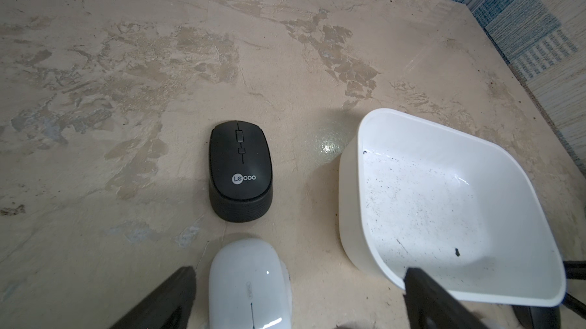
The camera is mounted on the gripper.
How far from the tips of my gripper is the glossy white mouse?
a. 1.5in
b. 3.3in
b
